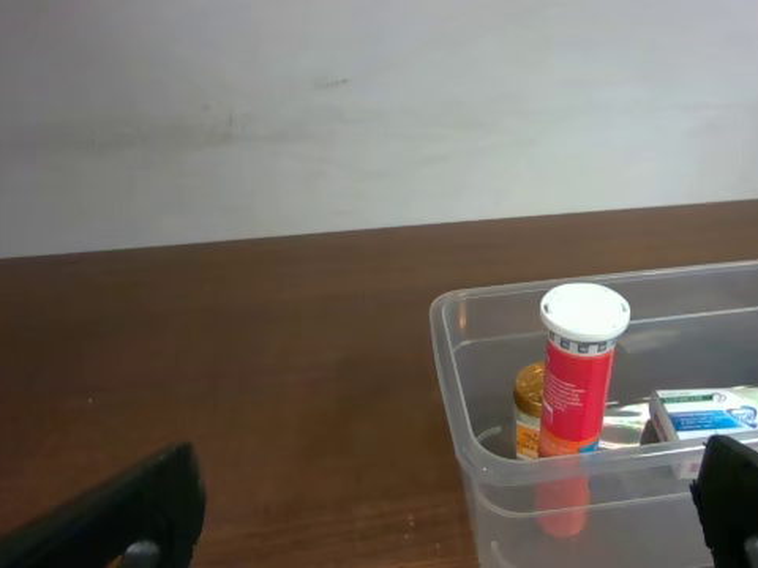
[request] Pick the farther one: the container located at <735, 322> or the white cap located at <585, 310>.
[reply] container
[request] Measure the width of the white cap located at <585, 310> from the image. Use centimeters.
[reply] 3.4
